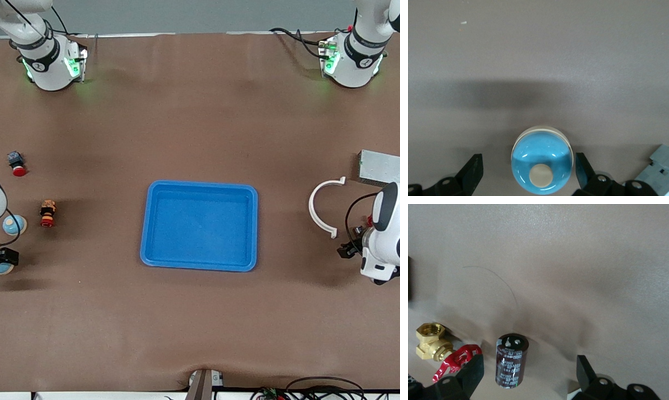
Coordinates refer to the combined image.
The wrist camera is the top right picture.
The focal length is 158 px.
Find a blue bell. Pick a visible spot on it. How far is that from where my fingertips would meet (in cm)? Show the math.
Where the fingertips would meet: at (528, 156), depth ≈ 16.4 cm
Blue bell: at (542, 165), depth ≈ 13.0 cm
Forward = object depth - fingertip depth = 13.0 - 16.4 = -3.4 cm
Right of the fingertips ≈ 1.4 cm
Down from the fingertips ≈ -0.5 cm
Distance = √(forward² + right² + down²) = √((-3.4)² + 1.4² + (-0.5)²) = 3.7 cm
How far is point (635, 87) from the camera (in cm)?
16.1
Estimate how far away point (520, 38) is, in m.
0.16
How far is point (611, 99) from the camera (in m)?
0.16
